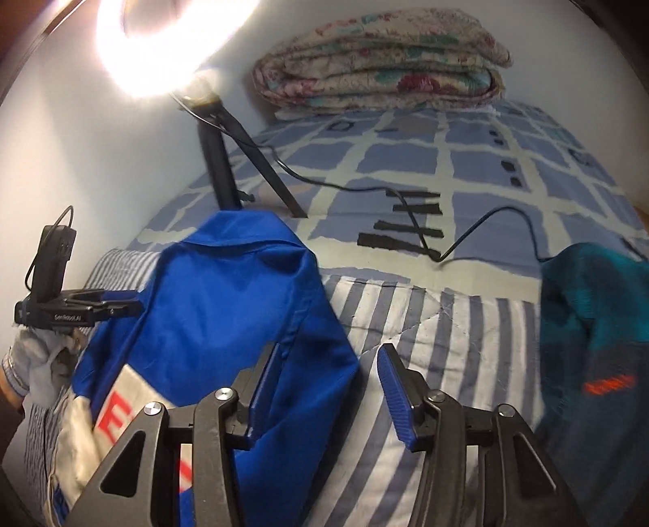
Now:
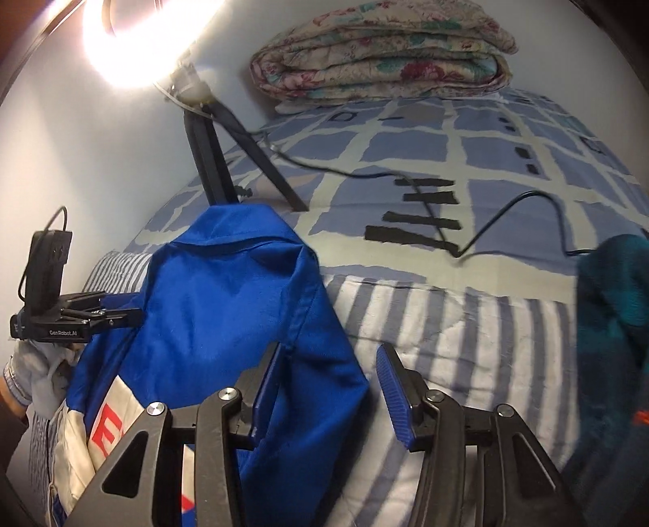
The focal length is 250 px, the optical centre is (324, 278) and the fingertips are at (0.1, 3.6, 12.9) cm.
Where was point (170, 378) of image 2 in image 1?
[183, 365]
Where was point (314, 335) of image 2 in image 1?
[314, 323]
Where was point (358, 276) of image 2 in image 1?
[351, 276]
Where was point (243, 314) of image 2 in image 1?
[251, 307]
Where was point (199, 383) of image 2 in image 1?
[211, 367]
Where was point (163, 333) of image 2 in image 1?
[174, 324]
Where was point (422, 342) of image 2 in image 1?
[404, 330]
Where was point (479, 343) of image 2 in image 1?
[452, 332]
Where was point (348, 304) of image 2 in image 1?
[342, 299]
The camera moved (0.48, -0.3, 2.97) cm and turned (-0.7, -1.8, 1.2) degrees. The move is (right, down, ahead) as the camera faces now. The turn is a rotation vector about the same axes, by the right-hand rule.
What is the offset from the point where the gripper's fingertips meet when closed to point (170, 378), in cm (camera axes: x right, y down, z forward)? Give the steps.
Match in image 1: (183, 365)
Lens distortion: too large to triangulate
Depth by eye ≈ 14.9 cm
Right of the camera ≈ -11.5 cm
Down from the camera ≈ 7.5 cm
Offset = (right, down, depth) - fingertips = (-11.5, 7.5, 14.9) - (0.1, 3.6, 12.9) = (-11.6, 3.9, 2.0) cm
Between the fingers? no
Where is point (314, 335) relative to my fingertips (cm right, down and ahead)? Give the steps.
Match in image 1: (314, 323)
Lens distortion: small
Without the rotation = (314, 323) rotated by (0.7, 1.8, -1.2) degrees = (323, 320)
Disparity in y = 320 - 335 = -15 px
Pixels from centre = 320 - 278 = 42 px
Depth = (focal length · move down - pixels from centre · move ahead) / disparity = (250 · (-0.3) - 42 · 2.97) / (-15) = (-75 - 124.74) / (-15) = -199.74 / (-15) = 13.3 cm
Right of the camera = (x - centre x) · depth / focal length = (314 - 324) · 13.3 / 250 = -0.5 cm
Down from the camera = (y - centre y) · depth / focal length = (335 - 278) · 13.3 / 250 = 3.0 cm
Offset = (right, down, depth) - fingertips = (-0.5, 3.0, 13.3) - (0.1, 3.6, 12.9) = (-0.6, -0.6, 0.4) cm
Between the fingers? maybe
